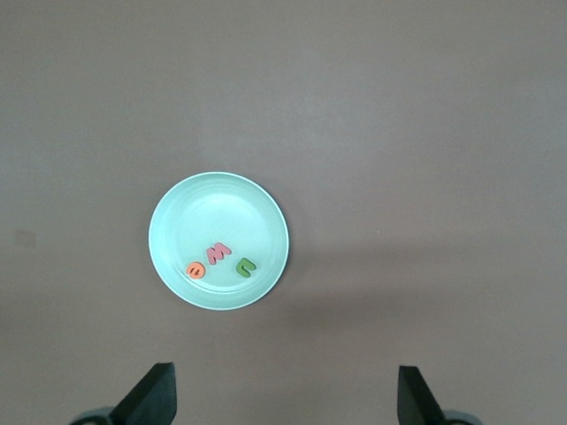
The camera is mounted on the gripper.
Question: How wide does the blue plate near <218, 236> measure?
Answer: 19.7 centimeters.

Question: Range to the blue plate near <218, 236>?
Answer: 55.4 centimeters.

